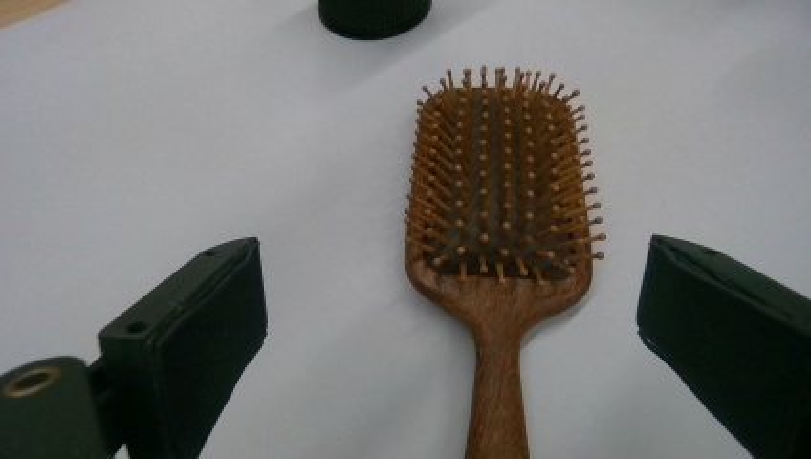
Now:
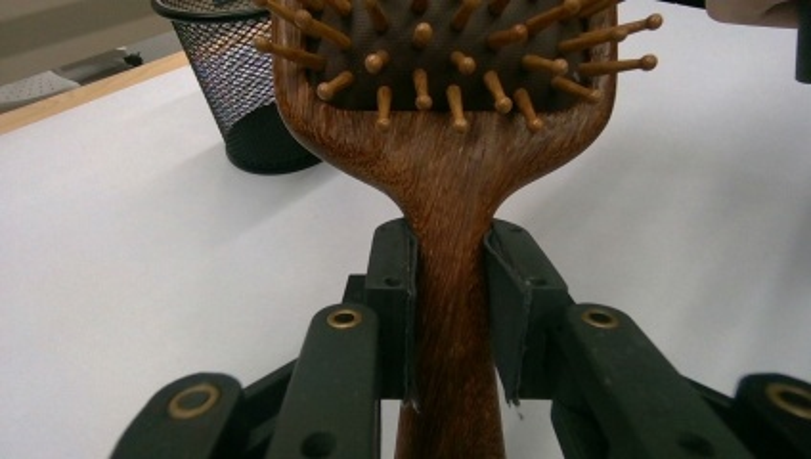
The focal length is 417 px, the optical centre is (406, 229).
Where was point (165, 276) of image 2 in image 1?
[283, 125]
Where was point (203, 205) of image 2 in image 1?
[305, 66]
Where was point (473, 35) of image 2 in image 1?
moved
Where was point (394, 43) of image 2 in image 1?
moved
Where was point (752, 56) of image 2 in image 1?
out of view
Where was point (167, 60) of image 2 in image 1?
out of view
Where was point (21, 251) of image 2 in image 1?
[155, 97]
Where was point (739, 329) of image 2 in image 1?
[774, 199]
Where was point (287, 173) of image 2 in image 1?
[380, 39]
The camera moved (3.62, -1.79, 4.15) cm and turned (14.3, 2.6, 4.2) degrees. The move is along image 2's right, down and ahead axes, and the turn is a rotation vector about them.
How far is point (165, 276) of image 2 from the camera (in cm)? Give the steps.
Same point in image 1: (283, 125)
Lens distortion: small
Corrected for the turn = (283, 125) rotated by (-14.3, -2.6, -4.2) degrees = (262, 240)
Shift in x = 262 − 165 = 97 px
Pixels from centre = 262 − 406 = -144 px
Depth = (focal length × move right − pixels from centre × move ahead) ÷ shift = (417 × 3.62 − (-144) × 4.15) ÷ 97 = (1509.54 − (-597.6)) ÷ 97 = 2107.14 ÷ 97 = 21.7 cm
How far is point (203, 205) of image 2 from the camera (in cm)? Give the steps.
Same point in image 1: (305, 66)
Lens distortion: small
Corrected for the turn = (305, 66) rotated by (-14.3, -2.6, -4.2) degrees = (284, 184)
Shift in x = 284 − 203 = 81 px
Pixels from centre = 284 − 406 = -122 px
Depth = (focal length × move right − pixels from centre × move ahead) ÷ shift = (417 × 3.62 − (-122) × 4.15) ÷ 81 = (1509.54 − (-506.3)) ÷ 81 = 2015.84 ÷ 81 = 24.9 cm
